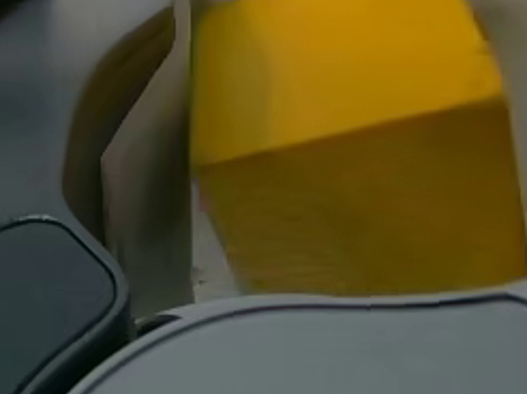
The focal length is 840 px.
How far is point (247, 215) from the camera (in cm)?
10.8
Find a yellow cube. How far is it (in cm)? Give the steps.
Position in the image: (352, 129)
Endpoints: (192, 160), (505, 108)
Apparent size = sqrt((505 - 192)^2 + (160 - 108)^2) = 317 px
True size: about 3.8 cm
Depth = focal length * true size / apparent size = 840 * 3.8 / 317 = 10.1 cm
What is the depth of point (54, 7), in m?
0.106
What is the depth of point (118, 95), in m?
0.096
